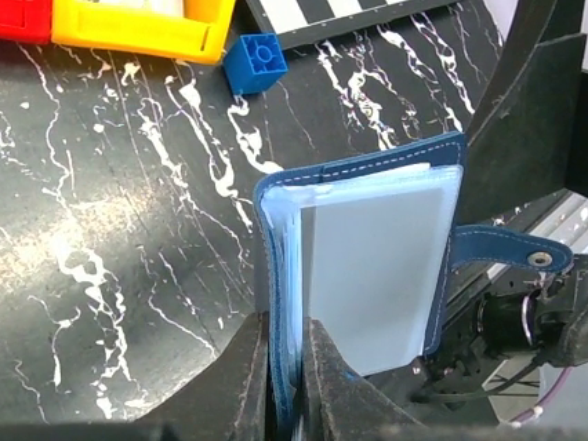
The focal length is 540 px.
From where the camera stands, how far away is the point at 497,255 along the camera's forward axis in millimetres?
218

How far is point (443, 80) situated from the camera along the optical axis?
0.598 meters

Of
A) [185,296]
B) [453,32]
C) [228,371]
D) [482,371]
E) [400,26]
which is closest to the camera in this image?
[228,371]

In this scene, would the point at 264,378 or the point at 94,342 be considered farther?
the point at 94,342

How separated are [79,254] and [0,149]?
84 mm

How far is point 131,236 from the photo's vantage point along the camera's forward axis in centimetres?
38.3

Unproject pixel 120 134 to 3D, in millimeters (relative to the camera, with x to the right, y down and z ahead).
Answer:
(-126, -62, 398)

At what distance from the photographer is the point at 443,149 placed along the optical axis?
7.18 inches

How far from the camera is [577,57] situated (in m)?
0.209

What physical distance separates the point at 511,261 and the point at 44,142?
30.6 centimetres

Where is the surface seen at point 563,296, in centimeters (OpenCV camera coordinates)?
(22.3, 6.3, 44.0)

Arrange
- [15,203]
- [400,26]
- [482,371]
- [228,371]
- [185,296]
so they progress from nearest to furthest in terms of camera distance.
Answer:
[228,371] < [15,203] < [185,296] < [482,371] < [400,26]

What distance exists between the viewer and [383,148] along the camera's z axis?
0.528m

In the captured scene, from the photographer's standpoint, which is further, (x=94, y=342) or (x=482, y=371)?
(x=482, y=371)

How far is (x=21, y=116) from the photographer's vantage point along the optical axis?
14.41 inches

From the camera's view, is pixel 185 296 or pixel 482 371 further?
pixel 482 371

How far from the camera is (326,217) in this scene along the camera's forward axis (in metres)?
0.172

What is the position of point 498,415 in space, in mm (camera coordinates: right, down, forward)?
(205, 195, 524)

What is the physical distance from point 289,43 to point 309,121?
68 mm

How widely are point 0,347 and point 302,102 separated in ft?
1.020

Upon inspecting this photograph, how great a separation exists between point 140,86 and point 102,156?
0.066 m

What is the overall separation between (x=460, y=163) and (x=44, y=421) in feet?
0.958

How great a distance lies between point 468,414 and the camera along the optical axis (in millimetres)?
505
